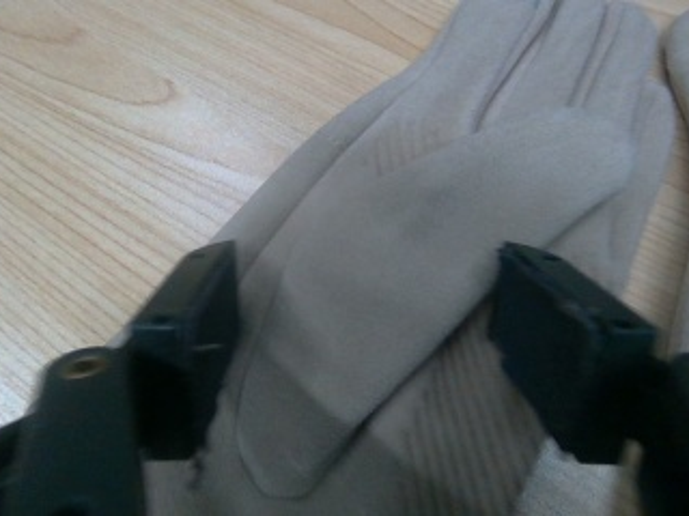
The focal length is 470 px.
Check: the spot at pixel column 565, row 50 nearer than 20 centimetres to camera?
Yes.
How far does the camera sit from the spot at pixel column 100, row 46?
In this image, the depth of the spot at pixel column 100, row 46 is roughly 14.4 centimetres.
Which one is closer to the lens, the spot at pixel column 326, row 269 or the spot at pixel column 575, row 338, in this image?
Looking at the spot at pixel column 326, row 269 and the spot at pixel column 575, row 338, what sits nearer the lens is the spot at pixel column 575, row 338.
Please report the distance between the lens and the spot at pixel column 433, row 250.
The spot at pixel column 433, row 250 appears at a camera distance of 9.4 centimetres.
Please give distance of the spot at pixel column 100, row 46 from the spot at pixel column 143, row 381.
The Euclidean distance from the spot at pixel column 100, row 46 to the spot at pixel column 143, row 381 measures 12.6 centimetres.
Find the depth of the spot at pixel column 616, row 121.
The photo places the spot at pixel column 616, row 121 at a depth of 11.3 centimetres.
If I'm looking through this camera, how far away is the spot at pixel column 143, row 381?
The spot at pixel column 143, row 381 has a depth from the camera of 6.5 centimetres.
